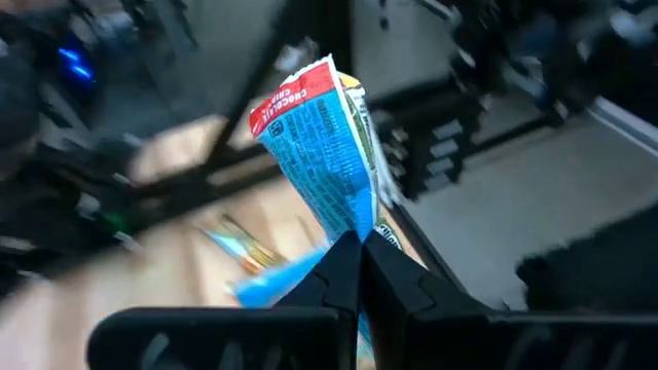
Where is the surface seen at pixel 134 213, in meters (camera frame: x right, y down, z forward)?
(-0.249, 0.031, 0.417)

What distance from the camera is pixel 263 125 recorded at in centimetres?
10.5

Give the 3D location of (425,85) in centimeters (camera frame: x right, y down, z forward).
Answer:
(15.0, -16.6, 53.4)

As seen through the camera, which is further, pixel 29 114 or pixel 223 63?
pixel 223 63

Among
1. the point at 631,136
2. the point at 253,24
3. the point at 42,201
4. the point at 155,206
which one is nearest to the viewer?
the point at 42,201

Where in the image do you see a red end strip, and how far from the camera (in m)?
(295, 94), 0.100 m

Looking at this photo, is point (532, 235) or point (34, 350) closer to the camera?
point (34, 350)

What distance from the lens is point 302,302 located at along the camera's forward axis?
6.1 cm

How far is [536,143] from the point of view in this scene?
54.78 inches

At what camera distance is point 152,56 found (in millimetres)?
2099

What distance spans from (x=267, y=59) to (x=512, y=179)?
1205mm

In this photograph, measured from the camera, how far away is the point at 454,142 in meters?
0.565

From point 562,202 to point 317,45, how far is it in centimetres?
121.4

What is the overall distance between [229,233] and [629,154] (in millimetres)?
1598

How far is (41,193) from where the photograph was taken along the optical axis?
343 mm

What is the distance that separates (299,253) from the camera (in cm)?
38.7

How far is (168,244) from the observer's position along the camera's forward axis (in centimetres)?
41.4

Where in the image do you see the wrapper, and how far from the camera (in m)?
(352,224), 0.106 m

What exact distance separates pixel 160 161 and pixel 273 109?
18.24 inches
